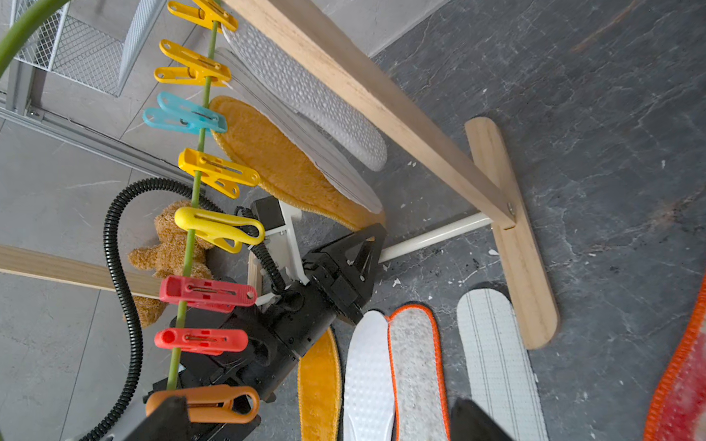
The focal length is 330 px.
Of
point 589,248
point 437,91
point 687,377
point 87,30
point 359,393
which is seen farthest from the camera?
point 87,30

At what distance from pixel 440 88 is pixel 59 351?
83.7cm

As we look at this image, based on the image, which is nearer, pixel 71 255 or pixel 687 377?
pixel 687 377

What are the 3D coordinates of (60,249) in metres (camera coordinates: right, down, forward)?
(-0.632, 0.059, 0.656)

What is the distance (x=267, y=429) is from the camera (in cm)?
46.8

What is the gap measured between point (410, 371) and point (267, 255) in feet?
0.61

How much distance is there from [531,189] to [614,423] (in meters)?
0.18

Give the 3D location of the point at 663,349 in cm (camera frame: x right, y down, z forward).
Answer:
(21.0, 8.3, 24.6)

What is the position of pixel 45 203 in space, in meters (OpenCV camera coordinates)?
(-0.667, -0.035, 0.655)

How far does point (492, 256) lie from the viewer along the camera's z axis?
33.8 centimetres

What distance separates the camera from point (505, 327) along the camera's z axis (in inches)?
11.99

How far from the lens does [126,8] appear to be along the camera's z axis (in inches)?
19.05

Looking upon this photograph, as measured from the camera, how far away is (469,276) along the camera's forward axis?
346 mm

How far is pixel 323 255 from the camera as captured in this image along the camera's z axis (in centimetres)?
32.4

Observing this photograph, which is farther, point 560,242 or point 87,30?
point 87,30

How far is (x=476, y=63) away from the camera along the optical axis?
1.357 ft

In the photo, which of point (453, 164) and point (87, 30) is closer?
point (453, 164)

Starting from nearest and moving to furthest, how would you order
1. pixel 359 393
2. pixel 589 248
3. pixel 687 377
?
1. pixel 687 377
2. pixel 589 248
3. pixel 359 393

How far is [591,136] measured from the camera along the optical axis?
0.31 metres

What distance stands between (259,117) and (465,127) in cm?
23.4

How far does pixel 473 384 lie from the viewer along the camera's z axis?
12.25 inches

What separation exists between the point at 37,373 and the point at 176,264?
0.31m

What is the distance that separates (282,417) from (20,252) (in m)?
0.38
